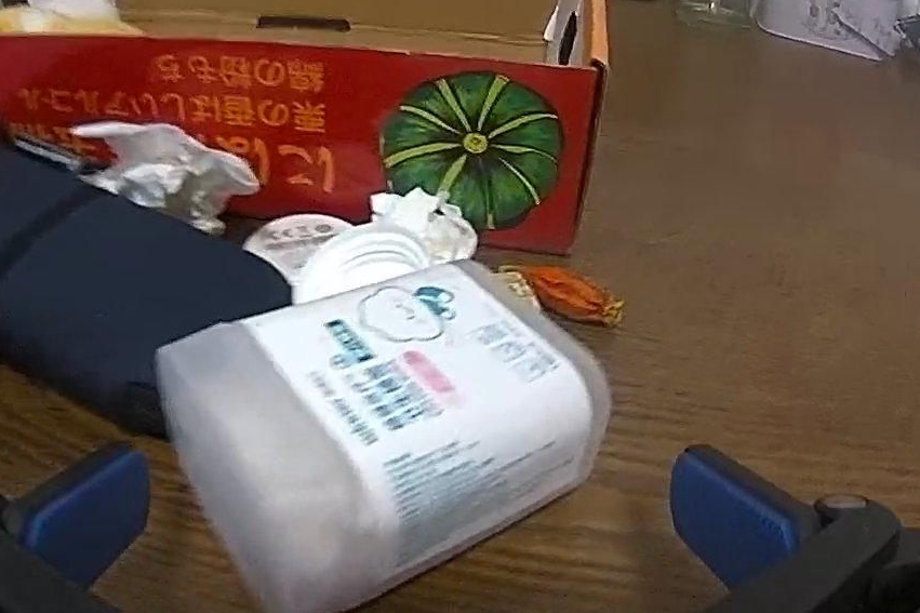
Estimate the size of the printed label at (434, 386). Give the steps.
Real span ≈ 6.2 cm
Opposite edges: (375, 287), (512, 518)
Span in the image = √((512 - 375)² + (518 - 287)²) = 269 px
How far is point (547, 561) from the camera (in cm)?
17.8
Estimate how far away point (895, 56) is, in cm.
53.1
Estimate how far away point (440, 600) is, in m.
0.17
